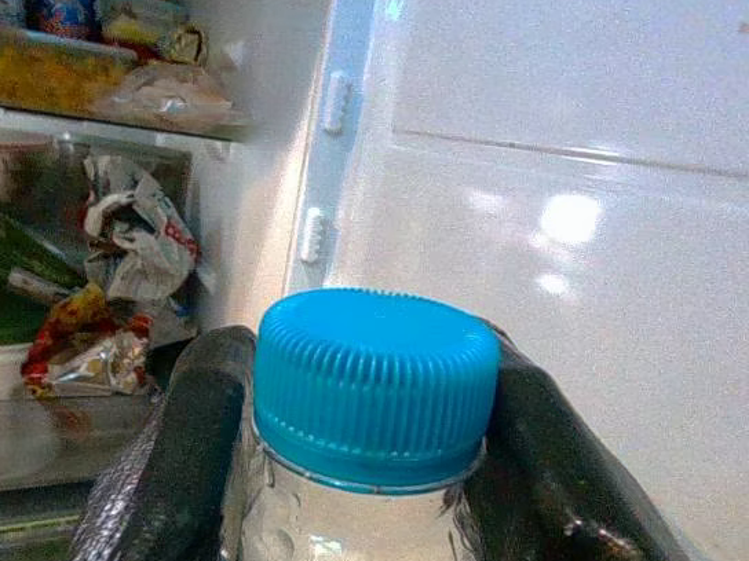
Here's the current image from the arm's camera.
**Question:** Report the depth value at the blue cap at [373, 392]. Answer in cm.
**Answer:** ~6.1 cm

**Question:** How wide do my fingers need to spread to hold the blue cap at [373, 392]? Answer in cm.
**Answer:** ~2.9 cm

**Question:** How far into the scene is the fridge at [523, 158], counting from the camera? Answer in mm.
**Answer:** ~210 mm

